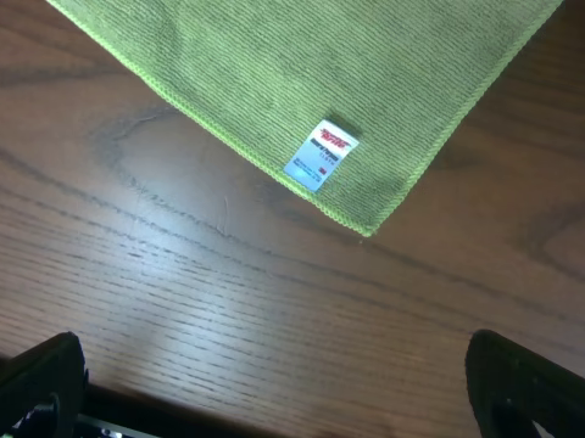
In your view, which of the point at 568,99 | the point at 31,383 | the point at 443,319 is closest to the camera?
the point at 31,383

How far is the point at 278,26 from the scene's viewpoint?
0.194 m

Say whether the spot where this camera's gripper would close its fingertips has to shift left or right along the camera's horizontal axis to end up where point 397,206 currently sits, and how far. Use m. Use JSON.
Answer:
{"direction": "right", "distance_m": 0.062}

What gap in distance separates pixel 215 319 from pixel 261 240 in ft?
0.193

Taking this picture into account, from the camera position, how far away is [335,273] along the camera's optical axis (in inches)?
8.96

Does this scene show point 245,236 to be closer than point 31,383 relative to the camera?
No

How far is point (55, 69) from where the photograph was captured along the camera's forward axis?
205mm

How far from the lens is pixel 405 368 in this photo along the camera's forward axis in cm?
24.0

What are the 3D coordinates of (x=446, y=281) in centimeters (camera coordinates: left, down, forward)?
(-8.5, 3.5, 22.6)

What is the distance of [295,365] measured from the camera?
0.244 metres

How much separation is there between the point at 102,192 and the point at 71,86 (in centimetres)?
6.0

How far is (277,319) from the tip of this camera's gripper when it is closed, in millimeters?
144

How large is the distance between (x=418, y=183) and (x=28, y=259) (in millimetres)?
235

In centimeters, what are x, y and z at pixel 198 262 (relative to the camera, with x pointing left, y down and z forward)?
(5.6, 2.5, 23.0)

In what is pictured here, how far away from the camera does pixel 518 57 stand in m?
0.196

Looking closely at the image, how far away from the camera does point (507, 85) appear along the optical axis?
199mm

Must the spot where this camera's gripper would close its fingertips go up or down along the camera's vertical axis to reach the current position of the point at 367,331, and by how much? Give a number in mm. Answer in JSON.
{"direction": "down", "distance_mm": 32}

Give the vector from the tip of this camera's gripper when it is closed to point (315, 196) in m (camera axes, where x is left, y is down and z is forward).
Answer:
(-0.017, -0.046, 0.116)

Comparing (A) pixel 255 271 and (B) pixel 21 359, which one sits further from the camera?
(A) pixel 255 271

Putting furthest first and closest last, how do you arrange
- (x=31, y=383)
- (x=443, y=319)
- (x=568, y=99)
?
(x=443, y=319)
(x=568, y=99)
(x=31, y=383)

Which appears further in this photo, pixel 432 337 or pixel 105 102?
pixel 432 337

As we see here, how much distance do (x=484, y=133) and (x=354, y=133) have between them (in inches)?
2.59

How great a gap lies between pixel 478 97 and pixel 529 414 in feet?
0.534

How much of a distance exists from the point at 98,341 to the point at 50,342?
18.7 cm

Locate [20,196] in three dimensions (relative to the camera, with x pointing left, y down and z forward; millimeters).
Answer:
(162, -13, 225)

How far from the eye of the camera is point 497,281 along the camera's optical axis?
0.224 m

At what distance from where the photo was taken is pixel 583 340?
0.230 meters
